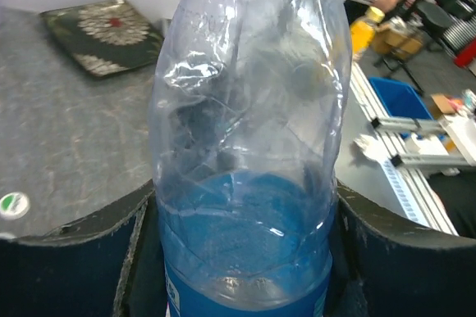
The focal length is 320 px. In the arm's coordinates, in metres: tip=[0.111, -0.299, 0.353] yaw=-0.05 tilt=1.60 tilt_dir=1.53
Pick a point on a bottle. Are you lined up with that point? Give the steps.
Bottle: at (254, 68)
Where the gripper would land if lowered straight down: (155, 314)
Error right in the image ≈ -0.021 m (measured in the arm's xy plane; from this camera angle, the point appears right of the landing spot)
Error up in the image ≈ -0.021 m (measured in the arm's xy plane; from this camera angle, the point appears above the landing spot)
Image right, in the arm's axes = (cos(yaw), sin(yaw)) = (cos(-0.05), sin(-0.05)) = (0.999, -0.050)
Image up, in the arm's axes = (-sin(yaw), cos(yaw)) = (0.050, 0.999)
Move = error right × image right + error up × image up = -0.021 × (0.999, -0.050) + (-0.021) × (0.050, 0.999) = (-0.022, -0.020) m
New position = tip + move = (0.111, -0.299) + (-0.022, -0.020) = (0.089, -0.319) m
Distance to move = √((-0.022)² + (-0.020)²) = 0.030 m
Lined up (within 0.02 m)? 0.030 ≥ 0.02, so no
